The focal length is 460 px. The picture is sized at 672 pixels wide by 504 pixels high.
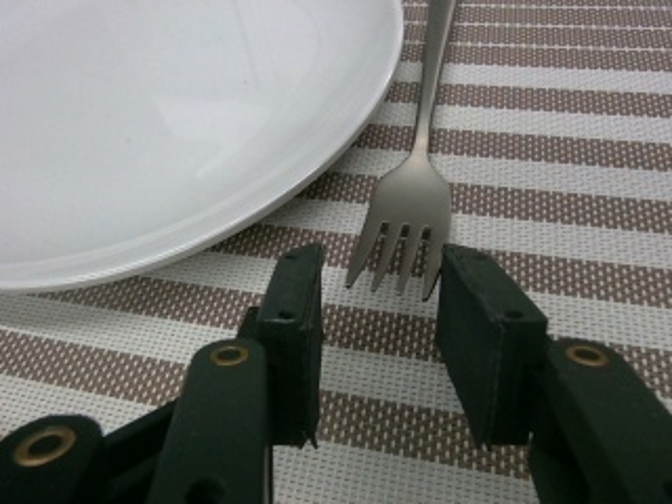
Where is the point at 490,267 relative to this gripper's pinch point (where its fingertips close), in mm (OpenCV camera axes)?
(18, -4, -29)

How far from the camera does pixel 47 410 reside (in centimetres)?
11.6

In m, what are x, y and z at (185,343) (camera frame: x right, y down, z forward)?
(-0.040, 0.024, 0.121)

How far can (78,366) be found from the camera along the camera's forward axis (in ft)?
0.399

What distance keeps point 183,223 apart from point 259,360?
0.068 meters

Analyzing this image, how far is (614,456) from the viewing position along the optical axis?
0.160 ft

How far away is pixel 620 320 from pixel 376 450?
6.8 cm

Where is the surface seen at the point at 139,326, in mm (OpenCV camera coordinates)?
(-54, 20, 125)

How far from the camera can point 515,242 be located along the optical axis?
0.125 metres

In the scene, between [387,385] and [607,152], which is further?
[607,152]

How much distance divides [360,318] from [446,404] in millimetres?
30

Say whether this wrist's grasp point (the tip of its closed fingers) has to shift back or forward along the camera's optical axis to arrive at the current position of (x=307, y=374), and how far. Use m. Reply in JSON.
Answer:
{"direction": "back", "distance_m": 0.040}

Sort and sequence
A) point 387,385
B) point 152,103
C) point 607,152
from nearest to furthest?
point 387,385
point 607,152
point 152,103

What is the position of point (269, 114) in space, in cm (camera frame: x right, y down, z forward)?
(-2.3, -4.7, 15.7)

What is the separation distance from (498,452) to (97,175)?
0.145 meters

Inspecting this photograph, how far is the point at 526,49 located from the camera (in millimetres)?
166

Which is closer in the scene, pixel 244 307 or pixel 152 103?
pixel 244 307

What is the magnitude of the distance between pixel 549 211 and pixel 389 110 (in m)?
0.063

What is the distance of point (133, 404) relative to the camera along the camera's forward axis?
11.3cm

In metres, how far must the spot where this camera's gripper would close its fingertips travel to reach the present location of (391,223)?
0.017

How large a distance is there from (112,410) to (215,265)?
0.045 meters

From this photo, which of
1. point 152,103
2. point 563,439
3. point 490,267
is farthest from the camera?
point 152,103

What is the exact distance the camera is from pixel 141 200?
143mm

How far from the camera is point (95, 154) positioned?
0.521 ft

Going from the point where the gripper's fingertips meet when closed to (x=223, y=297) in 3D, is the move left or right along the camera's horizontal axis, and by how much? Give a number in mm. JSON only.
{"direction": "left", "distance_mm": 42}

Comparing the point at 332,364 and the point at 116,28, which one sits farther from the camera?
the point at 116,28

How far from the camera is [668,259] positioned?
0.118 m
